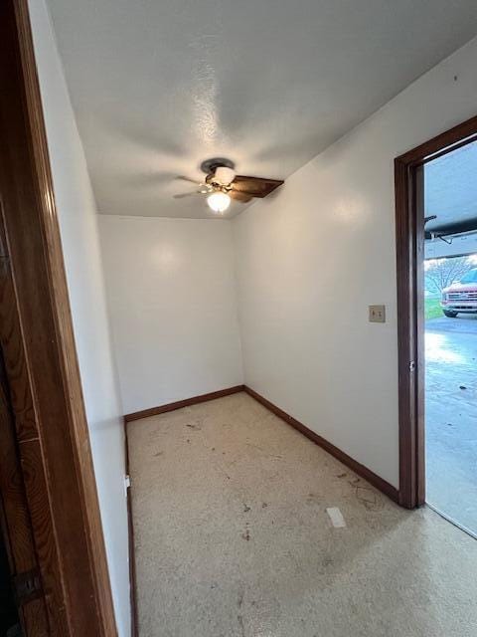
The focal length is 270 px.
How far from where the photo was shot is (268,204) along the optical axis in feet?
8.48

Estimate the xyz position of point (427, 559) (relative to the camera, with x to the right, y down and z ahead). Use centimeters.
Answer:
(94, 119, 133)

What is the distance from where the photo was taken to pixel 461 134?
1.17 metres

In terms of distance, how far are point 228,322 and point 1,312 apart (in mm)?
3083

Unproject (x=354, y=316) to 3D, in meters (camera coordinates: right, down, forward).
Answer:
(0.80, -0.02, 1.85)

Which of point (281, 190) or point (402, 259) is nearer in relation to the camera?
point (402, 259)

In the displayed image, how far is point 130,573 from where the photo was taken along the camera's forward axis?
1.30m

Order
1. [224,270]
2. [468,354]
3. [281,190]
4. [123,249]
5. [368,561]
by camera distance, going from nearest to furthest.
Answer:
[368,561] → [281,190] → [123,249] → [224,270] → [468,354]

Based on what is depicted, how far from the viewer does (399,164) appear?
56.4 inches

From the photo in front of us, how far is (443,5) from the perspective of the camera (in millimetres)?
951

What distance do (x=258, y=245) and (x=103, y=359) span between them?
1.96 m

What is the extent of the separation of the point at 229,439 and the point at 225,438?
0.14 feet

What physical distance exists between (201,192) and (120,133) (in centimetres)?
83

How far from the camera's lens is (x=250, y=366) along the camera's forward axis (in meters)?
3.41

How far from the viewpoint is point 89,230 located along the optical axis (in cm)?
156

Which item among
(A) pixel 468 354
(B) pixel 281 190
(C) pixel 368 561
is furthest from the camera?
(A) pixel 468 354

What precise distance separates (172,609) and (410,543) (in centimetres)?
123

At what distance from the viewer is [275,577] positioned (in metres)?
1.30

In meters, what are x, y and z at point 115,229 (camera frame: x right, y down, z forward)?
(-1.30, -0.94, 2.83)

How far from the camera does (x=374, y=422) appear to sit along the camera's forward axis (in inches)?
70.6

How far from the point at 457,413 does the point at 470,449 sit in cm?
63

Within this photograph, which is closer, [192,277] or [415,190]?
[415,190]
